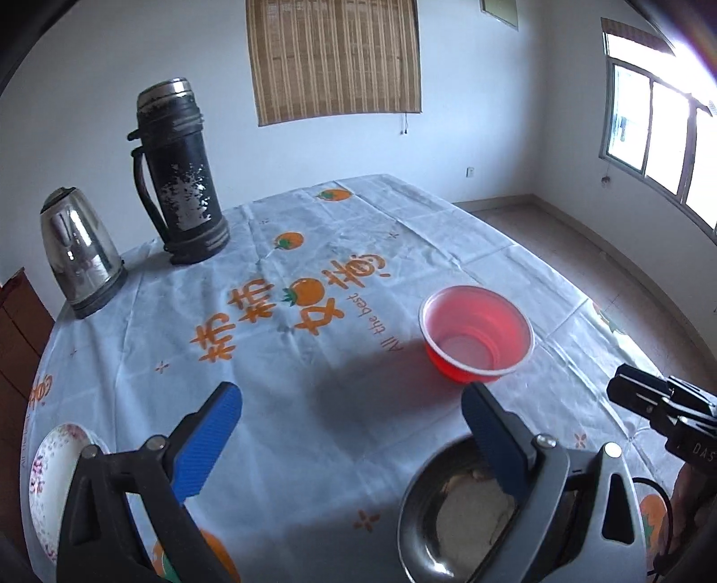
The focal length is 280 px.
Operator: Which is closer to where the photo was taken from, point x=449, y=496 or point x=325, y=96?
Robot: Point x=449, y=496
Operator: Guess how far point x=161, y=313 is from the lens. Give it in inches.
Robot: 13.4 in
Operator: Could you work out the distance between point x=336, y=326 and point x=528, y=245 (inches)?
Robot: 93.6 in
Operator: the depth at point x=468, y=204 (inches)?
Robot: 94.1 in
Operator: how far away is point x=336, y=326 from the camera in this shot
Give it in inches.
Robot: 12.2 in
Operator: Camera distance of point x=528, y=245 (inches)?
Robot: 78.6 in
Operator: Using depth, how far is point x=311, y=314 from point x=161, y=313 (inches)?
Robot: 9.3 in
